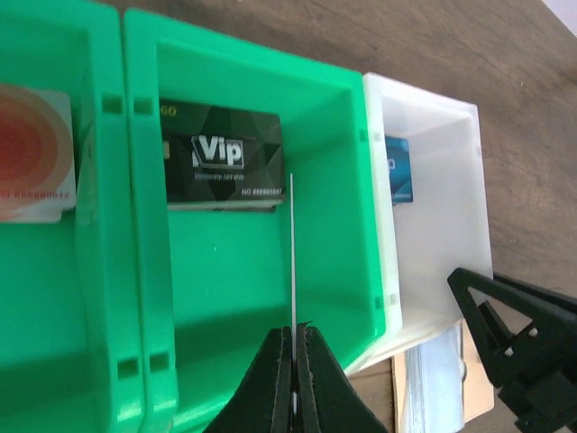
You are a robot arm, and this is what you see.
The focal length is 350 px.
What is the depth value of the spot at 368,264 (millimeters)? Approximately 183 mm.
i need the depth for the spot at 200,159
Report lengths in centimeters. I'd say 18.3 cm.
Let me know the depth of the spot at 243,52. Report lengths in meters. Somewhere near 0.149 m.
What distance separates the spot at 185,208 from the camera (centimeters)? It's roughly 18.8 cm from the lens.
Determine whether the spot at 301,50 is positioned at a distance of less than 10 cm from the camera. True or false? false
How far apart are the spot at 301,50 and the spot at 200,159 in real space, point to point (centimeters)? That's roughly 14.3 cm.
